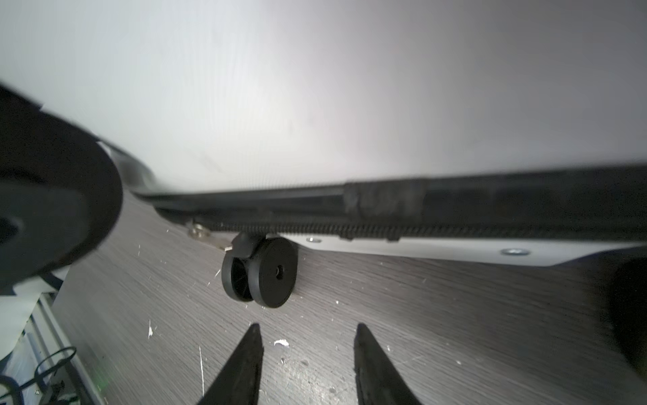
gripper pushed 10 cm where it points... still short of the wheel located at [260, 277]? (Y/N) N
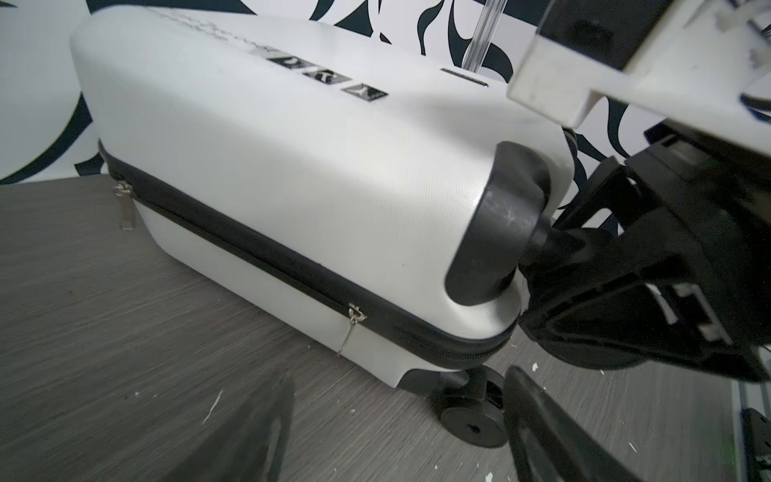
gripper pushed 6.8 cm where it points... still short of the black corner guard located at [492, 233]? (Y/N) N
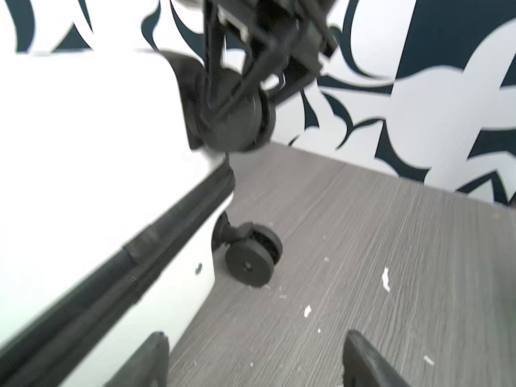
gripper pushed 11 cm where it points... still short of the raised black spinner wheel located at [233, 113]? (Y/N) Y
